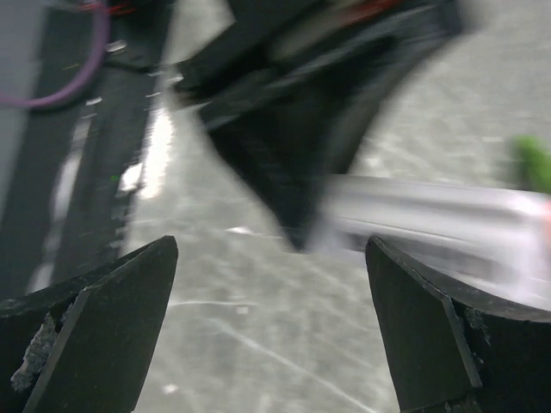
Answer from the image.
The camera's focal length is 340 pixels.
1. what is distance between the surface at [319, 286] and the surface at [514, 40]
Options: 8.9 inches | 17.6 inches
17.6 inches
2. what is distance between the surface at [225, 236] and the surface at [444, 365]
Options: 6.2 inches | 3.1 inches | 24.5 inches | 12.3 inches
12.3 inches
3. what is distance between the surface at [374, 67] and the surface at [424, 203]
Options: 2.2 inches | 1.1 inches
2.2 inches
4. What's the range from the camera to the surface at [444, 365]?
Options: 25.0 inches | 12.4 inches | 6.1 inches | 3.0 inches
3.0 inches
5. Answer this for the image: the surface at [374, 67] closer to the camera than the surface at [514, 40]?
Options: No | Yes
Yes
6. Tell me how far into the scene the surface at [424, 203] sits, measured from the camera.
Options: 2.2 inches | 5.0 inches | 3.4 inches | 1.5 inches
5.0 inches
